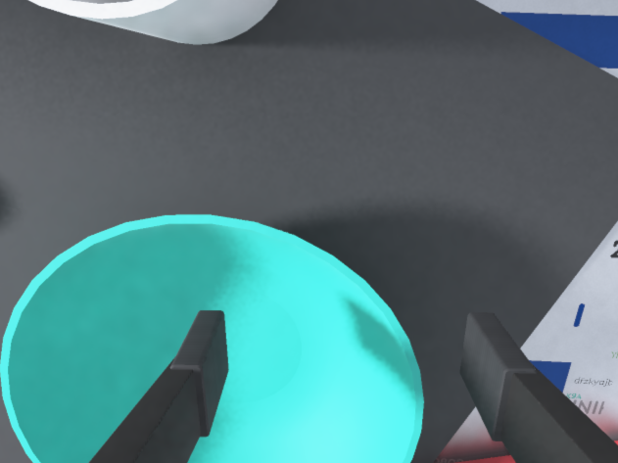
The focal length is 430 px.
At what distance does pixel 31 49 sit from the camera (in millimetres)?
170

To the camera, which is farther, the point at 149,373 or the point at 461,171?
the point at 149,373

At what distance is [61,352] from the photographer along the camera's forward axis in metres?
0.185

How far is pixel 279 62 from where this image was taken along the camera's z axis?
0.169 m

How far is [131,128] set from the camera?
0.180m

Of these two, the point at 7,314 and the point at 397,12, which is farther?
the point at 7,314

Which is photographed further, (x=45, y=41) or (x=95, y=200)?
(x=95, y=200)

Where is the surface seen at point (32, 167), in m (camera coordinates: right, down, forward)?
(-0.121, -0.028, 0.187)

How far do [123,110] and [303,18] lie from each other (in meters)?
0.082

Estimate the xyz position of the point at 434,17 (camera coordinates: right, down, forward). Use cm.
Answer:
(4.8, -8.2, 16.2)

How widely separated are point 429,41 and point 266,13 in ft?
0.209

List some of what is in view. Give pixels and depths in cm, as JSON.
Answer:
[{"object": "bowl", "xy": [281, 340], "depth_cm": 20.8}]

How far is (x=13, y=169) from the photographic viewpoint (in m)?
0.187

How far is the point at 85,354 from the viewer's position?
7.65 inches

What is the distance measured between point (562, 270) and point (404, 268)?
0.236 feet

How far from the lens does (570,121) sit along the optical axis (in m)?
0.174

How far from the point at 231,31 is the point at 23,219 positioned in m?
0.130

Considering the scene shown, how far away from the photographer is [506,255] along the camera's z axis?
0.195 metres
